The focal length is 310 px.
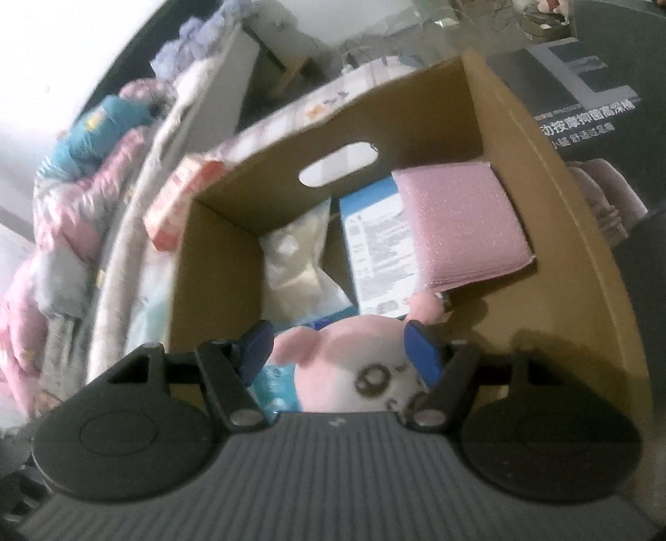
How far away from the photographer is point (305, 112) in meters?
0.455

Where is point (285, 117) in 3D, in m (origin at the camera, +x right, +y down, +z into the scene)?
(-0.088, -0.233, 0.482)

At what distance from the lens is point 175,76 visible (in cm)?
122.0

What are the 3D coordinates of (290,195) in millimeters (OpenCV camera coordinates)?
(-45, -57, 285)

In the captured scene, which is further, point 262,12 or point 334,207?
point 262,12

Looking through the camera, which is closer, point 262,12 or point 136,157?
point 136,157

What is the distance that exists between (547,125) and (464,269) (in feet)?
0.815

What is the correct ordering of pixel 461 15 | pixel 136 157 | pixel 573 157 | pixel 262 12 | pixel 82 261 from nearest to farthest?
pixel 573 157 → pixel 82 261 → pixel 136 157 → pixel 461 15 → pixel 262 12

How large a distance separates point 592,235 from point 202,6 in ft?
6.238

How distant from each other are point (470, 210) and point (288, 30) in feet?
5.921

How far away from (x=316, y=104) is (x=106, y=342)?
56.0cm

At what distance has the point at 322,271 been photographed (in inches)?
10.45

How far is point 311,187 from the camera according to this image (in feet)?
0.919

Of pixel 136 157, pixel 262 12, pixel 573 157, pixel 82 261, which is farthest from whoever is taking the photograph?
pixel 262 12

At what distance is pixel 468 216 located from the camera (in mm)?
203

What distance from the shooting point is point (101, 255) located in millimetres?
682

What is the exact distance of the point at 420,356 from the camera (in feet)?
0.335

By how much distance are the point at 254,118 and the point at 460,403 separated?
137.4 cm

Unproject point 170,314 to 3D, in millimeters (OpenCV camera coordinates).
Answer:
(-135, 47, 222)

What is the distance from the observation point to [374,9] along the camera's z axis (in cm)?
132.8

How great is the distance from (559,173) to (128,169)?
3.712 feet

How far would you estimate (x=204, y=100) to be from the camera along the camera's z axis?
0.893 meters

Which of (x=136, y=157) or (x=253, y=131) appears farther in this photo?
(x=136, y=157)
